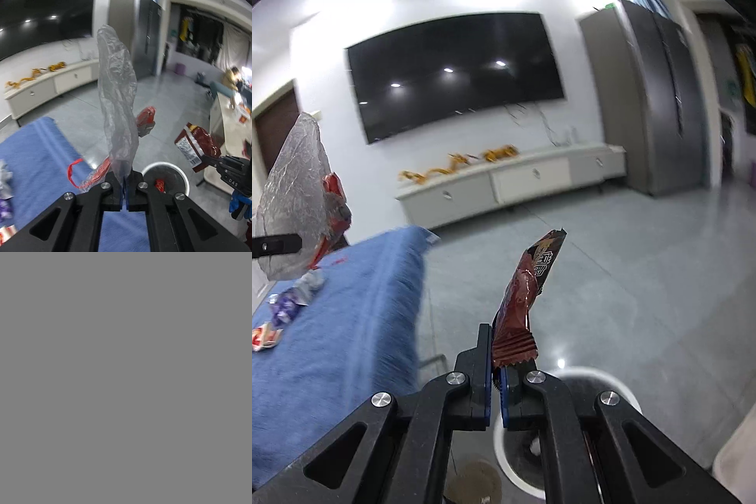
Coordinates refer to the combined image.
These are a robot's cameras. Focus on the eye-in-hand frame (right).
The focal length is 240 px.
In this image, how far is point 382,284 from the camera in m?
0.383

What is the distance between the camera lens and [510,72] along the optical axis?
4.704 ft

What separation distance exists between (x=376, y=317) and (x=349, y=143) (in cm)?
170.0

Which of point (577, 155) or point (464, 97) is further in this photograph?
point (577, 155)

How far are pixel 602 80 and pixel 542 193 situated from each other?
1253 mm

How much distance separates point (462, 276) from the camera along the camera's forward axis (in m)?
1.208

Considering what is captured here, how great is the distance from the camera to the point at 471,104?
1.485m

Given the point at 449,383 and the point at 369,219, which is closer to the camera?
the point at 449,383

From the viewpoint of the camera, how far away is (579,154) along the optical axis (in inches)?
65.71

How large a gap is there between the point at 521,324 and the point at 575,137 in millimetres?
2169

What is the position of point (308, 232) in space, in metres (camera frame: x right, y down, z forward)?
(-0.163, -0.020, 0.152)

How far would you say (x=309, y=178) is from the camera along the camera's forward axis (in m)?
0.123

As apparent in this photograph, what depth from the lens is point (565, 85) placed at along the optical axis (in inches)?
65.03

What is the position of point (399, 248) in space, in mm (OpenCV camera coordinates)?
(-233, -11, 500)

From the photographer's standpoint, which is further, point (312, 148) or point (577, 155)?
point (577, 155)

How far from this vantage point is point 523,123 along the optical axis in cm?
172.2

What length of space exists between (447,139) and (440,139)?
0.052m
